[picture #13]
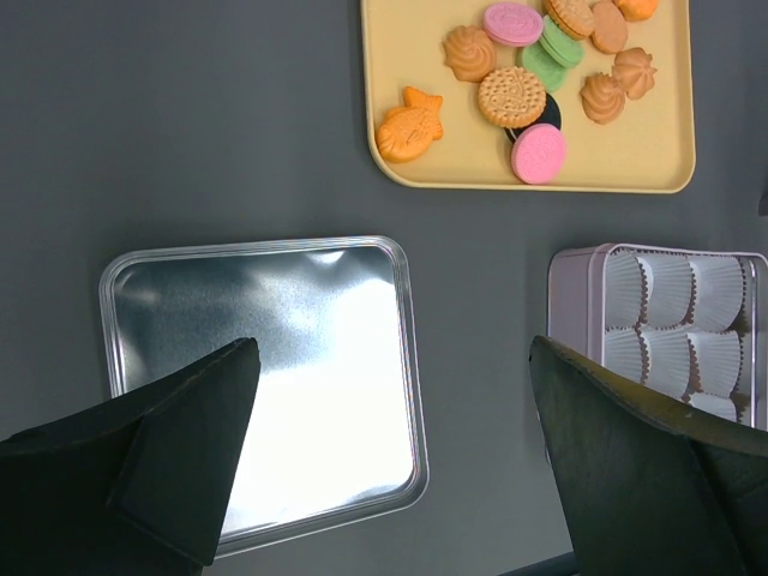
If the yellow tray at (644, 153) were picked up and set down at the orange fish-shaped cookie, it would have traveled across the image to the left.
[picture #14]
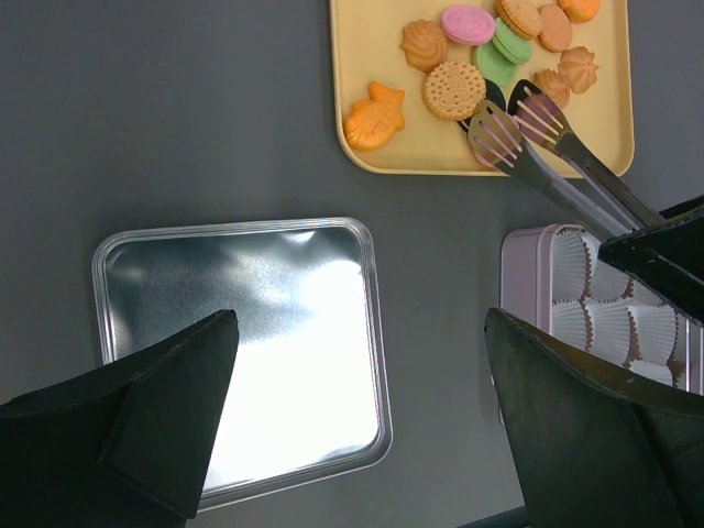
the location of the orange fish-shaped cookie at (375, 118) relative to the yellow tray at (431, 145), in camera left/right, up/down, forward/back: 5 cm left, 1 cm up and 4 cm back
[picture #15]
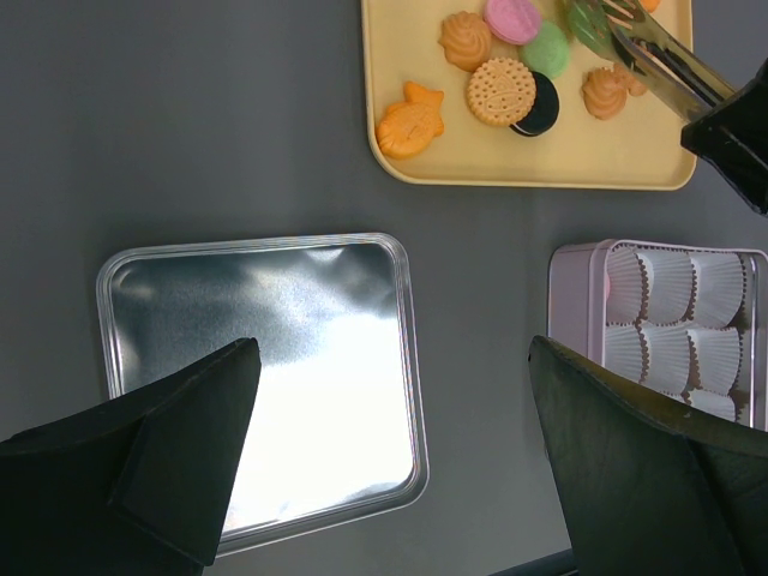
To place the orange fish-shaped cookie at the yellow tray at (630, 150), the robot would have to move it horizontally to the right in the image.
